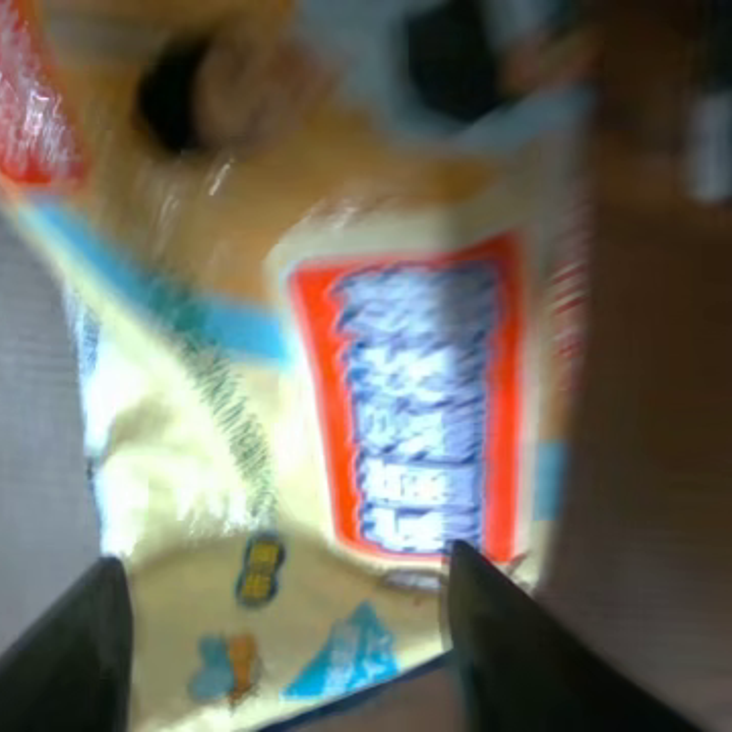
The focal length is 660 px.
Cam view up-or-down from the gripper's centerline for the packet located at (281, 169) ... Up
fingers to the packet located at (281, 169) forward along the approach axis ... 7 centimetres
